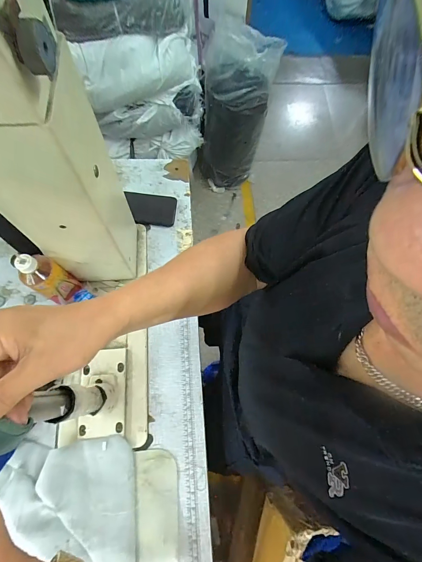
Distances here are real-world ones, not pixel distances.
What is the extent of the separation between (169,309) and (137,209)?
48.7 cm

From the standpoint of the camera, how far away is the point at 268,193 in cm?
163.3

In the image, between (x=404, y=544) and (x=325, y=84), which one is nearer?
(x=404, y=544)

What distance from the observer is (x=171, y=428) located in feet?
1.99

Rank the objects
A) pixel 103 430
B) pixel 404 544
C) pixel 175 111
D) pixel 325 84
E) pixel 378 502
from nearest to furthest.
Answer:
pixel 404 544
pixel 378 502
pixel 103 430
pixel 175 111
pixel 325 84

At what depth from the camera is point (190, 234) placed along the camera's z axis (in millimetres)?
747

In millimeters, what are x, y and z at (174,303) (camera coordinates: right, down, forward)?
(-41, 25, 323)

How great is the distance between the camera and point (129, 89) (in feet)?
3.29

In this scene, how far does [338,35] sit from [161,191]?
4.720ft

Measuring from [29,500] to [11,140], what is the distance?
1.986ft

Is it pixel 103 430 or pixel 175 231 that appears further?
pixel 175 231

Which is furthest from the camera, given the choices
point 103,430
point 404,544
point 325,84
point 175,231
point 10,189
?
point 325,84

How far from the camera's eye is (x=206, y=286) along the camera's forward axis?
1.120 feet

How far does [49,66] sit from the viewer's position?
10.41 inches

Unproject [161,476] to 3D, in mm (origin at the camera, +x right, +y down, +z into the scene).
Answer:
(-96, 381, 573)

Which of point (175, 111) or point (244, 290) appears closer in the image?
point (244, 290)

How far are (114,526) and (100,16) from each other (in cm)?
119.3

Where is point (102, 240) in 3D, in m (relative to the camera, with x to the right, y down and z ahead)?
(-0.191, -0.072, 0.517)

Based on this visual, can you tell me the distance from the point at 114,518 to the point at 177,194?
0.71m

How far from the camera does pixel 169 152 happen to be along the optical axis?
1290 millimetres

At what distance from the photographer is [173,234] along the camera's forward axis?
74.8 centimetres

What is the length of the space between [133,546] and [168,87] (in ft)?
4.02

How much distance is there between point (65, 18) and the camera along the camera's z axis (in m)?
0.90
